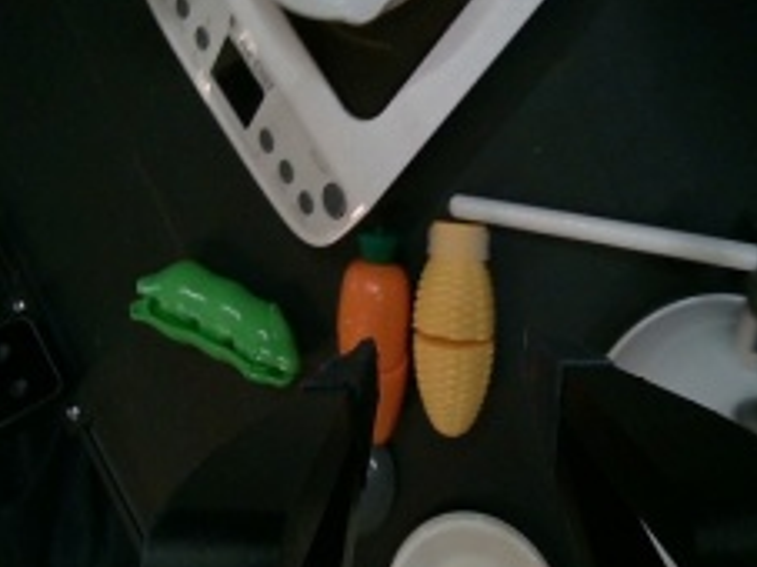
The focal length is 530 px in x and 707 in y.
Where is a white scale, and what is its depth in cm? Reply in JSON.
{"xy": [348, 88], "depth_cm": 26.7}
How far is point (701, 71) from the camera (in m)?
0.23
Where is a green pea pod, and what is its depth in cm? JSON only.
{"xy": [215, 321], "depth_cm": 29.1}
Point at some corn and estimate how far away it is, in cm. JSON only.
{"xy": [455, 331], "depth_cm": 25.2}
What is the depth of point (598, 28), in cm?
24.2
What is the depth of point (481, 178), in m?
0.26
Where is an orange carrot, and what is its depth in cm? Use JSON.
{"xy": [375, 305], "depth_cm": 25.9}
